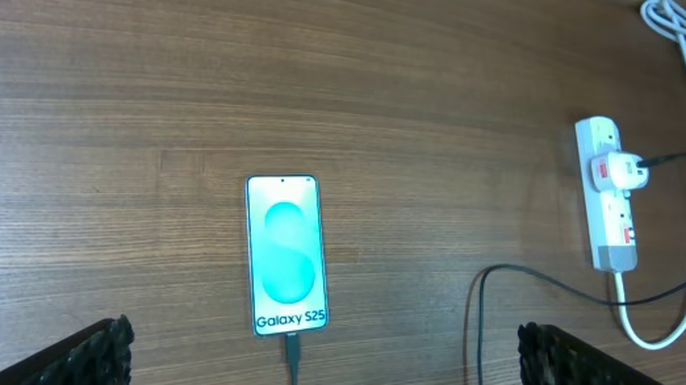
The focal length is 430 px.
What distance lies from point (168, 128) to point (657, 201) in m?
0.67

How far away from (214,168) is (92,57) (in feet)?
0.47

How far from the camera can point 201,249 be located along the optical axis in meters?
0.37

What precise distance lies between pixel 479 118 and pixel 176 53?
35.2 centimetres

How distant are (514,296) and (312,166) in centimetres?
28.2

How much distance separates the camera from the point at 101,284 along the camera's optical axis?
0.34m

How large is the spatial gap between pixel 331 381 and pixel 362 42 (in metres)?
0.36

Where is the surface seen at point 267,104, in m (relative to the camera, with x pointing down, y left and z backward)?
(-0.087, 0.075, -0.422)

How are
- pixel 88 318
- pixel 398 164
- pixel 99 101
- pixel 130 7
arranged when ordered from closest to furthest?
1. pixel 88 318
2. pixel 99 101
3. pixel 130 7
4. pixel 398 164

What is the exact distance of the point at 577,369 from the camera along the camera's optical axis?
0.08 m

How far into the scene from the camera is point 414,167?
0.48 m

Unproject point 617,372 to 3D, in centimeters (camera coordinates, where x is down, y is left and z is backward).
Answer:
(3.0, -4.6, -7.1)

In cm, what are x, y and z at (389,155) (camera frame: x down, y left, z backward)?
(-4.0, -5.0, -46.6)

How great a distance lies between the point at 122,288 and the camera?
34.2 centimetres

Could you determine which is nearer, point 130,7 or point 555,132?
point 130,7

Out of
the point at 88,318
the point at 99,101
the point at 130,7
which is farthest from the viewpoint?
the point at 130,7

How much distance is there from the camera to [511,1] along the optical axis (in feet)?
1.94

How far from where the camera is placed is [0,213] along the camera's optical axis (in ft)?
1.05

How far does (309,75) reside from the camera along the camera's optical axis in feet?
1.47

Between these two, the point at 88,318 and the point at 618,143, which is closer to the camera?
the point at 88,318

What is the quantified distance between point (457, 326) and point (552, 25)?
0.45 m

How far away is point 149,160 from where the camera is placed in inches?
14.53

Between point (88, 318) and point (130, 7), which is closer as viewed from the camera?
point (88, 318)
